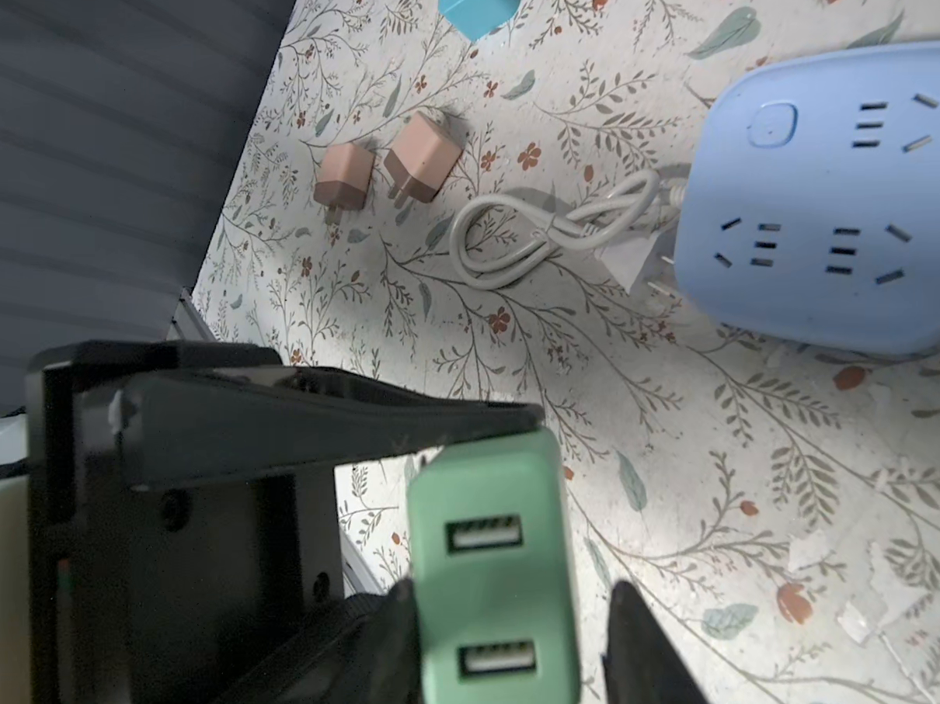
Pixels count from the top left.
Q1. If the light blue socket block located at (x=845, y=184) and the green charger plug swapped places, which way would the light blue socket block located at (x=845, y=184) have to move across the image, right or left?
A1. Left

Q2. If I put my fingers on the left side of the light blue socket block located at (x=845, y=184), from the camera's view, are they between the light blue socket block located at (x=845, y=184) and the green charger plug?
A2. Yes

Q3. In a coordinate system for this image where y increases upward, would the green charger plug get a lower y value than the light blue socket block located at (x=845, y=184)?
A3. Yes

